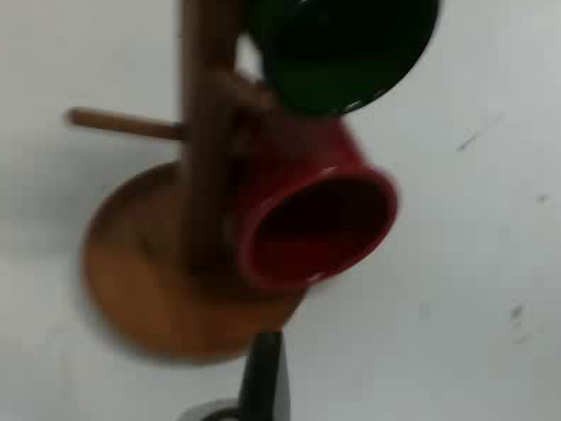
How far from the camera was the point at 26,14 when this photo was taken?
682 mm

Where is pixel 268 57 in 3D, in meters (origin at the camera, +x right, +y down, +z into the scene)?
(-0.005, -0.065, 0.367)

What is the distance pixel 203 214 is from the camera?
48.9cm

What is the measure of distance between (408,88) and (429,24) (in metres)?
0.277

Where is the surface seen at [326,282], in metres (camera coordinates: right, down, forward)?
(0.030, 0.048, 0.562)

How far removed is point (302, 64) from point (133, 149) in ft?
0.753

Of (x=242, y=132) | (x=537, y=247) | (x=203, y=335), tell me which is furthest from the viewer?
(x=537, y=247)

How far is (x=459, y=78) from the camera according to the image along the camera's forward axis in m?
0.676

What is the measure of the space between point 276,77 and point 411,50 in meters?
0.070

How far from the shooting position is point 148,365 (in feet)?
1.709

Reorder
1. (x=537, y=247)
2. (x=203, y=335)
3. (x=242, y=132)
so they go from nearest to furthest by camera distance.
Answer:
(x=242, y=132) < (x=203, y=335) < (x=537, y=247)

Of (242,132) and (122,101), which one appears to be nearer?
(242,132)

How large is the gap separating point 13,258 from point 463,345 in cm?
29.3

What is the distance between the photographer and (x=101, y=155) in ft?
2.000

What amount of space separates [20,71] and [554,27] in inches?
16.82

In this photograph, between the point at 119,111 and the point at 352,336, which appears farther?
the point at 119,111

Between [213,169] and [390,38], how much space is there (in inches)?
4.50

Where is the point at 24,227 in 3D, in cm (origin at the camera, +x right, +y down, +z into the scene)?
(-16.6, 1.1, 57.1)

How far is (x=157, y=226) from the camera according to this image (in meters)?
0.559

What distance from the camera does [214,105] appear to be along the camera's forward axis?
0.411 metres

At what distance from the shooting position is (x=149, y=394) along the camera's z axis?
1.676ft

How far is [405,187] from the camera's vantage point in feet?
2.002
